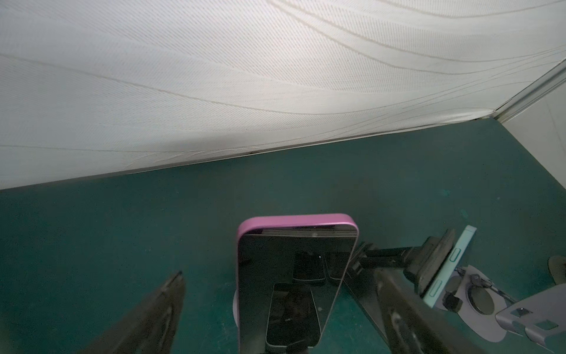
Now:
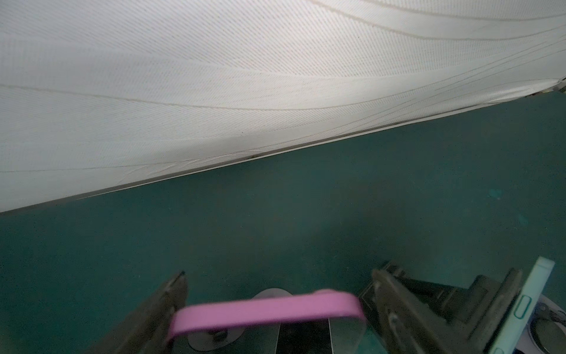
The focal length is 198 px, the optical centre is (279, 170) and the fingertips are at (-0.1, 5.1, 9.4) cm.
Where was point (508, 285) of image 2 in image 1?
[445, 238]
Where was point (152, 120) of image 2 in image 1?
[174, 111]
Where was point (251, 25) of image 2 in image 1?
[271, 42]
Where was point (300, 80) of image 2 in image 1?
[301, 89]
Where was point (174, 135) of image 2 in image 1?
[188, 126]
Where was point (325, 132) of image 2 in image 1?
[315, 136]
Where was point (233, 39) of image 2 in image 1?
[256, 51]
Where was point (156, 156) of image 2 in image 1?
[166, 145]
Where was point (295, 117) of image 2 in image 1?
[292, 120]
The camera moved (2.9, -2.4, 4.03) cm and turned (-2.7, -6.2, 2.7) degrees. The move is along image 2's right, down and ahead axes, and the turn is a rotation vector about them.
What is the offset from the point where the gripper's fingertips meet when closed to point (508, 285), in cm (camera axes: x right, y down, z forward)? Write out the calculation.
Same point in image 1: (445, 238)
Lens distortion: small
Corrected for the turn = (445, 238) rotated by (2.7, 6.2, -2.7) degrees = (486, 225)
Parallax in y = 225 - 285 = -60 px
Pixels from centre = 225 - 170 = 55 px
Depth = (focal length × move down - pixels from centre × move ahead) / parallax = (198 × (-2.4) - 55 × 4.03) / (-60) = (-475.2 - 221.65) / (-60) = -696.85 / (-60) = 11.6 cm
Right of the camera ≈ 13.4 cm
Down from the camera ≈ 6.3 cm
Offset = (right, down, depth) - fingertips = (13.4, 6.3, 11.6) - (-0.1, 5.1, 9.4) = (13.5, 1.2, 2.2) cm
Would the fingertips close on that exact spot? no
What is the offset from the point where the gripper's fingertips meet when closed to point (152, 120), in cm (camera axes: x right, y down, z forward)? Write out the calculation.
Same point in image 1: (174, 111)
Lens distortion: small
Corrected for the turn = (174, 111) rotated by (2.7, 6.2, -2.7) degrees = (196, 108)
Parallax in x = 196 - 152 = 44 px
Pixels from centre = 196 - 279 = -83 px
Depth = (focal length × move right - pixels from centre × move ahead) / parallax = (198 × 2.9 - (-83) × 4.03) / 44 = (574.2 - (-334.49)) / 44 = 908.69 / 44 = 20.7 cm
Right of the camera ≈ -13.3 cm
Down from the camera ≈ -4.8 cm
Offset = (right, down, depth) - fingertips = (-13.3, -4.8, 20.7) - (-0.1, 5.1, 9.4) = (-13.2, -9.9, 11.3) cm
Would the fingertips close on that exact spot? no
